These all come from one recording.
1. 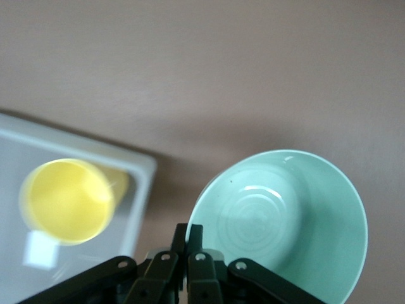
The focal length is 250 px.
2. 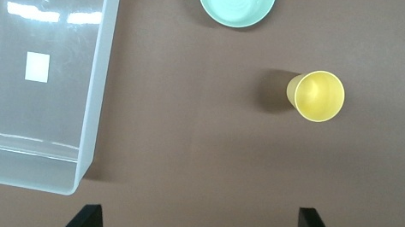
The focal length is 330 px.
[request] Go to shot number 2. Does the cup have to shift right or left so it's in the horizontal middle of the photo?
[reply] left
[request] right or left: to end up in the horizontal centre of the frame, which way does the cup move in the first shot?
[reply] right
